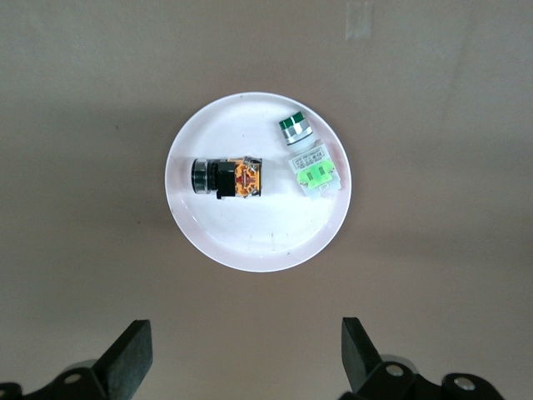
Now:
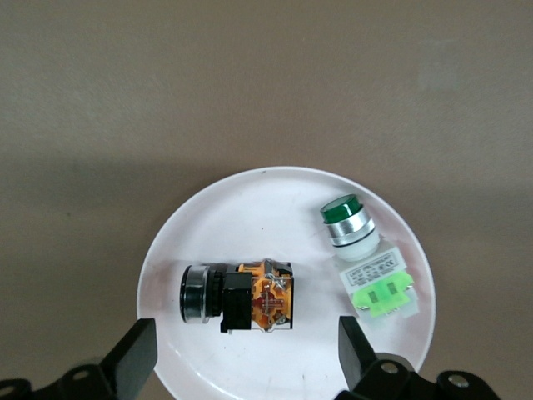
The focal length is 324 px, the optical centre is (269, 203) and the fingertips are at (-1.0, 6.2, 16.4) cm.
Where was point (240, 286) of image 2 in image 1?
[228, 170]
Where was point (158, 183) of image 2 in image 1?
[174, 105]
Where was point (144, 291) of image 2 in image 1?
[169, 175]
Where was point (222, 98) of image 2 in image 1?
[214, 45]
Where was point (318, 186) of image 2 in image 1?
[279, 106]
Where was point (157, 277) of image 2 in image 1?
[177, 167]
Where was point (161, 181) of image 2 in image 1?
[176, 104]
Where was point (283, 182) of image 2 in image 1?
[256, 103]
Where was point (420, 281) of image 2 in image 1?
[343, 168]
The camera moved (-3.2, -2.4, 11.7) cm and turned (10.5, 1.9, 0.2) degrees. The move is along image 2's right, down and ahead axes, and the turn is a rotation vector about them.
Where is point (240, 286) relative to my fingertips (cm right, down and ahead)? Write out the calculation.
Match in image 1: (228, 170)
Lens distortion: small
Without the rotation = (228, 170) rotated by (-10.5, -1.9, -0.2) degrees = (217, 230)
Parallax in y = 230 - 286 = -56 px
Pixels from centre = 230 - 203 = 27 px
Depth = (focal length · move down - pixels from centre · move ahead) / parallax = (324 · (-2.4) - 27 · 11.7) / (-56) = (-777.6 - 315.9) / (-56) = -1093.5 / (-56) = 19.5 cm
Right of the camera = (x - centre x) · depth / focal length = (240 - 269) · 19.5 / 324 = -1.7 cm
Down from the camera = (y - centre y) · depth / focal length = (286 - 203) · 19.5 / 324 = 5.0 cm
From the fingertips = (right, down, depth) - fingertips = (-1.7, 5.0, 19.5) - (-1.0, 6.2, 16.4) = (-0.7, -1.2, 3.1) cm
Between the fingers? no
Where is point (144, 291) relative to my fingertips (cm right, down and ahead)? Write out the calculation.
Match in image 1: (169, 175)
Lens distortion: small
Without the rotation = (169, 175) rotated by (-10.5, -1.9, -0.2) degrees = (157, 235)
Parallax in y = 235 - 291 = -56 px
Pixels from centre = 235 - 203 = 32 px
Depth = (focal length · move down - pixels from centre · move ahead) / parallax = (324 · (-2.4) - 32 · 11.7) / (-56) = (-777.6 - 374.4) / (-56) = -1152 / (-56) = 20.6 cm
Right of the camera = (x - centre x) · depth / focal length = (144 - 269) · 20.6 / 324 = -7.9 cm
Down from the camera = (y - centre y) · depth / focal length = (291 - 203) · 20.6 / 324 = 5.6 cm
From the fingertips = (right, down, depth) - fingertips = (-7.9, 5.6, 20.6) - (-1.0, 6.2, 16.4) = (-6.9, -0.6, 4.2) cm
Between the fingers? no
